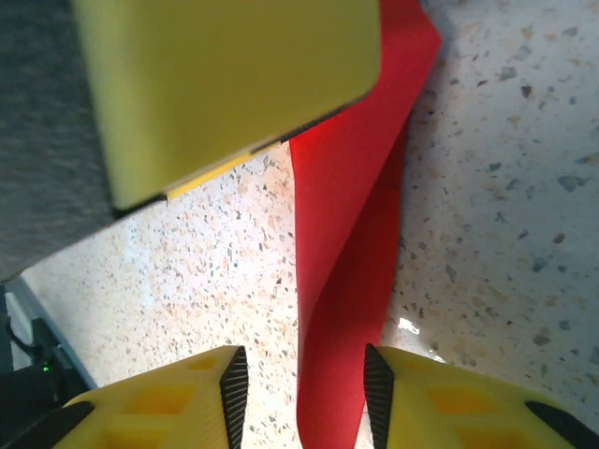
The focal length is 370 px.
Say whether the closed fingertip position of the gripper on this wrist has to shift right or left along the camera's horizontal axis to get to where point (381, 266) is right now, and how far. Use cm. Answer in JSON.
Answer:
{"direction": "right", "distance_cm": 2.1}

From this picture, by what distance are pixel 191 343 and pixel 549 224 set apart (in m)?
0.169

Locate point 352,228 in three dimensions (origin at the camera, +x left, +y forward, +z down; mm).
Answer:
(-15, 105, 0)

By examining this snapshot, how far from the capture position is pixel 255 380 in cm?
15.6

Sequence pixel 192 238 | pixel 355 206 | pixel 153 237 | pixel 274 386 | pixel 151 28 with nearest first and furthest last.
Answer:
pixel 151 28, pixel 355 206, pixel 274 386, pixel 192 238, pixel 153 237

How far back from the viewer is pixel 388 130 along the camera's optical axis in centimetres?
9.5

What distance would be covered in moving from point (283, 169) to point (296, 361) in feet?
0.233

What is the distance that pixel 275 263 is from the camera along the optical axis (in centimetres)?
13.8

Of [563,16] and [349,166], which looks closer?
[563,16]

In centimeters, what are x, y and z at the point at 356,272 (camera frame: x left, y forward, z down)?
(-1.6, 10.6, 1.3)

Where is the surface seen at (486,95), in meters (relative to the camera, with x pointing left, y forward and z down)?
(-0.042, 0.082, -0.030)

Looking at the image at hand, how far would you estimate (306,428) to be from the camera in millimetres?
116

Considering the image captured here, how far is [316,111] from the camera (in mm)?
43

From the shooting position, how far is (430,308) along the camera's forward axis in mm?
98

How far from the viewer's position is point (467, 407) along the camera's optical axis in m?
0.067

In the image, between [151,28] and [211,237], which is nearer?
[151,28]

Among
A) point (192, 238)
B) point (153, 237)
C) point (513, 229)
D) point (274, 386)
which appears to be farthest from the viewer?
point (153, 237)

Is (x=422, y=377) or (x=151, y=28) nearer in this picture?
(x=151, y=28)

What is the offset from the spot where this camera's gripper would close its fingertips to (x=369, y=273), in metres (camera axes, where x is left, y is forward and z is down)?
(-0.018, 0.012, -0.022)

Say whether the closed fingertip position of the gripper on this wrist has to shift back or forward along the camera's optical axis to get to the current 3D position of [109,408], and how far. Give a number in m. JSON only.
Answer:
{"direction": "back", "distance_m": 0.032}

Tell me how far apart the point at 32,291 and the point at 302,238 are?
49.1cm

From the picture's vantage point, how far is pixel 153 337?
222 millimetres

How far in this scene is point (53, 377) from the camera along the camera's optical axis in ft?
1.177

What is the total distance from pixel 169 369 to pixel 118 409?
0.015 meters

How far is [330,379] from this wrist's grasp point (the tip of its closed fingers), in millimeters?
24

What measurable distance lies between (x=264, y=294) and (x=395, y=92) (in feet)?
0.290

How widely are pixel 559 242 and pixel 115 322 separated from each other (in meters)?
0.275
